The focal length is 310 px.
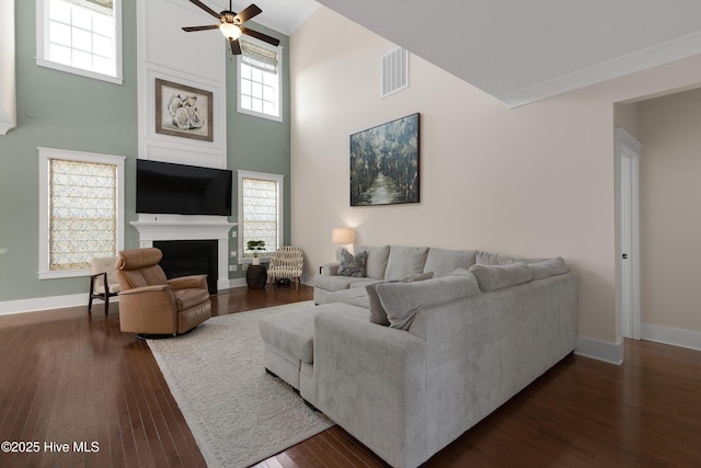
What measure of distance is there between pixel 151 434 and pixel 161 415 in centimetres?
21

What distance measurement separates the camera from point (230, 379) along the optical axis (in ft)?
8.65

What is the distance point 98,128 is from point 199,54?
2460mm

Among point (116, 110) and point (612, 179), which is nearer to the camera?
point (612, 179)

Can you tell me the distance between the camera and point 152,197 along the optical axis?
18.8 ft

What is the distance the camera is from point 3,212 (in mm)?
4645

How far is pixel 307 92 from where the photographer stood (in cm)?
722

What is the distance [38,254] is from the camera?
4879 millimetres

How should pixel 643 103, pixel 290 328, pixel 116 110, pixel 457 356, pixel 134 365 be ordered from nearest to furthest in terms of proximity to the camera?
pixel 457 356, pixel 290 328, pixel 134 365, pixel 643 103, pixel 116 110

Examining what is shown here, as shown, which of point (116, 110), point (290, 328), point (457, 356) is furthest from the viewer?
point (116, 110)

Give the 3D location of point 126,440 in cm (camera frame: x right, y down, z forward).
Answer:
(-134, 123, 187)

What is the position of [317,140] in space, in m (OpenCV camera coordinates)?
(-0.74, -2.05, 6.91)

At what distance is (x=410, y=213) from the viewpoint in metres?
4.98

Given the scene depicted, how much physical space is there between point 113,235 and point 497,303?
6.17 meters

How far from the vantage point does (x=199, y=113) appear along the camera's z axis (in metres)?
6.40

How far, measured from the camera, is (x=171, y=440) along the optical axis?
6.17ft

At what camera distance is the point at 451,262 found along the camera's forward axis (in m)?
4.04

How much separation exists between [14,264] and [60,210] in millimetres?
975

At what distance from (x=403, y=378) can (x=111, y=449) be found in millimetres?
1733

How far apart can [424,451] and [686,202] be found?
155 inches

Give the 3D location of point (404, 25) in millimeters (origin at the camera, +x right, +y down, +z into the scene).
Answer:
(379, -1454, 2193)

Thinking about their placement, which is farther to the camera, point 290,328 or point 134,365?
point 134,365

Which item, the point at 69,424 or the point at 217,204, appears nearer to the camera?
the point at 69,424
